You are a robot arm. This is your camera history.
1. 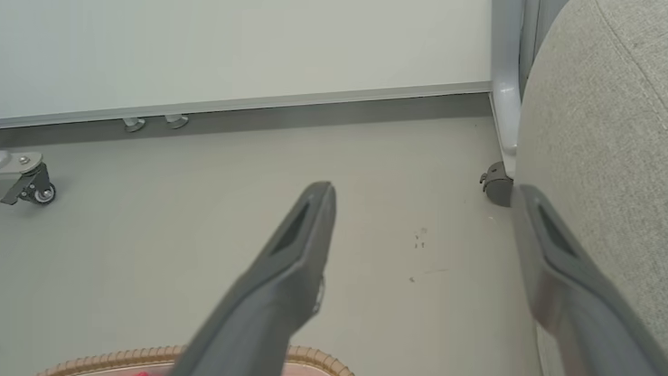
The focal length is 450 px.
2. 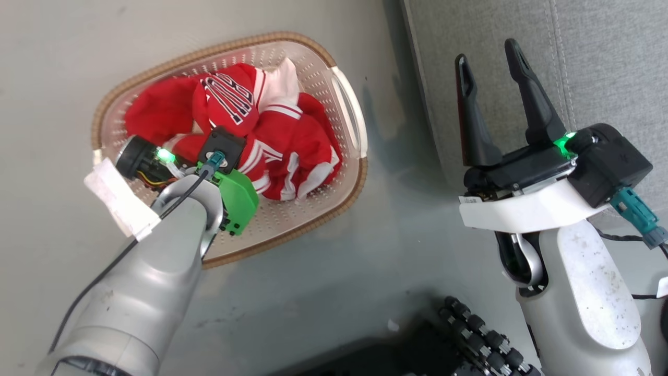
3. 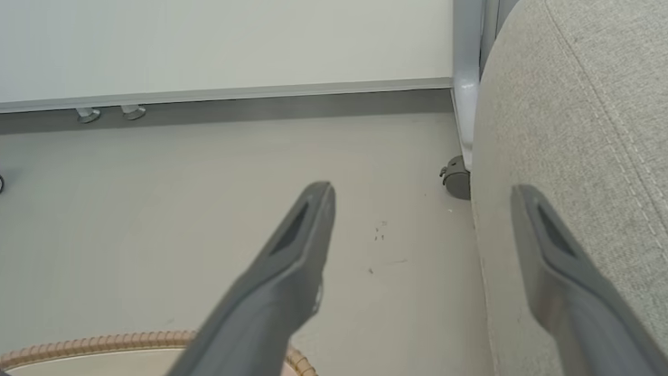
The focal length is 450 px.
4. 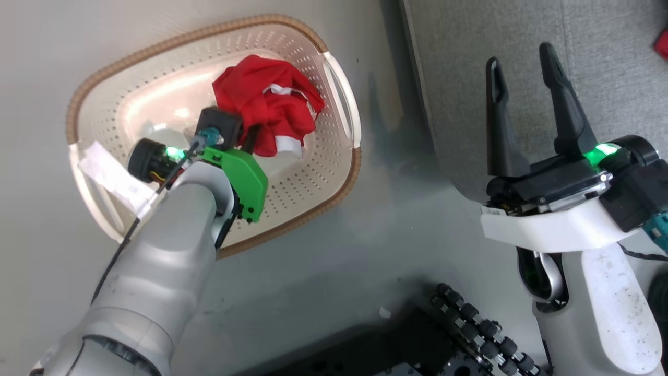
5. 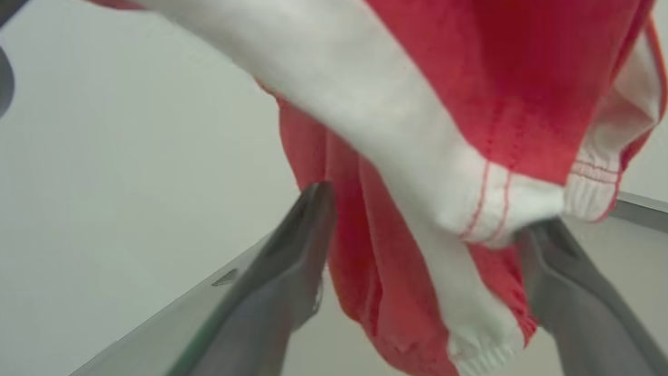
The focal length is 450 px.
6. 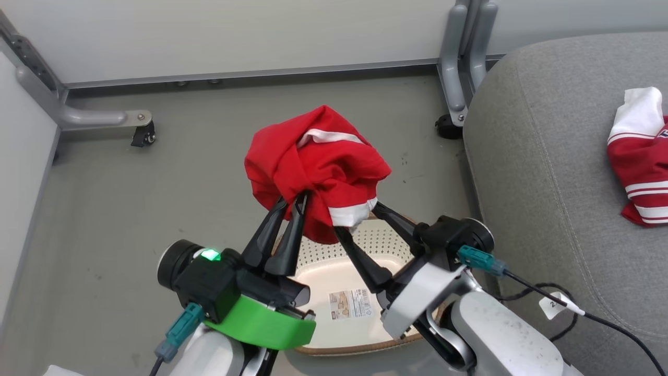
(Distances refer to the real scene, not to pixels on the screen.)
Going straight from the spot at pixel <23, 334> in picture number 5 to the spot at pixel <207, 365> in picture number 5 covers 30.0 inches.
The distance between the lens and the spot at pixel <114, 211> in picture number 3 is 27.6 inches.
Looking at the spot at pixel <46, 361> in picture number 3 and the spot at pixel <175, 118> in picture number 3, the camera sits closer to the spot at pixel <46, 361> in picture number 3.
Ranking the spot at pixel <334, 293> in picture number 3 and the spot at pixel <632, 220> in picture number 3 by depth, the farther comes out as the spot at pixel <334, 293> in picture number 3.
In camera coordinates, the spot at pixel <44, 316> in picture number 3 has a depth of 23.4 inches.
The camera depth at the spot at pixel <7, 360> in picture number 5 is 27.0 inches.
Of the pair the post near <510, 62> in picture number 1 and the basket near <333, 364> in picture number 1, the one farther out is the post.
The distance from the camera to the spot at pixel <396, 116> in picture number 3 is 29.5 inches.
